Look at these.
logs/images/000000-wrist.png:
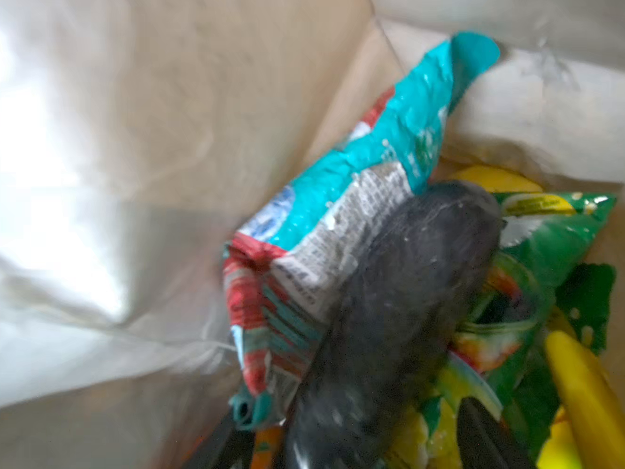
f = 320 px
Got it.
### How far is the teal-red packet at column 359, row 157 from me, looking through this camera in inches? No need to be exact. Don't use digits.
Four inches

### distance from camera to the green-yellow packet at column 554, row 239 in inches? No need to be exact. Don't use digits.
Four inches

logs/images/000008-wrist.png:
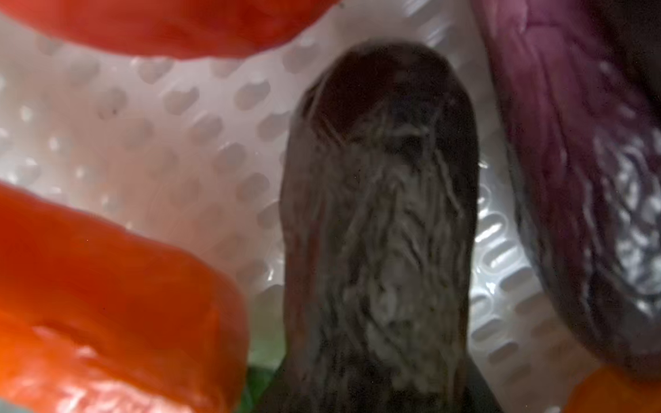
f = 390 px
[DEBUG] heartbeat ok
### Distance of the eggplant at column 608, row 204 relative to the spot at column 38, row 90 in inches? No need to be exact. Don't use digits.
Five inches

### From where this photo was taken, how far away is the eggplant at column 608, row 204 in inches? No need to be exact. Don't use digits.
Two inches

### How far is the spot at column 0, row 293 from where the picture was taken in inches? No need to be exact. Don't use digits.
Three inches

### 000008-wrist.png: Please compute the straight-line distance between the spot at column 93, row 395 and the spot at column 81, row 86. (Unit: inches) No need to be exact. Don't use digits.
Three inches

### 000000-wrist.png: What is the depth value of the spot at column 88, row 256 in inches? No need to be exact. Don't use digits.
Three inches

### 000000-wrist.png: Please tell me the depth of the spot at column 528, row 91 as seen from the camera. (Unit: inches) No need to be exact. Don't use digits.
Four inches

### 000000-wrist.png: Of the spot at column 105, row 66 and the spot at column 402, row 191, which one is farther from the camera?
The spot at column 402, row 191

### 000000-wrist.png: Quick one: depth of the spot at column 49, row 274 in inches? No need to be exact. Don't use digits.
Three inches

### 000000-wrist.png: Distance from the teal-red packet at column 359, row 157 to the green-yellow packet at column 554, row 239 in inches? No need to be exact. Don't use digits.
Three inches

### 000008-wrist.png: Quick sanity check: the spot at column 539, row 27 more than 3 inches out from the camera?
No

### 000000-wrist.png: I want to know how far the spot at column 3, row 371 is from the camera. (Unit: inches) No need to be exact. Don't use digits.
Three inches

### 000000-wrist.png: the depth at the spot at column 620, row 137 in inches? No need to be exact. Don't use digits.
Three inches

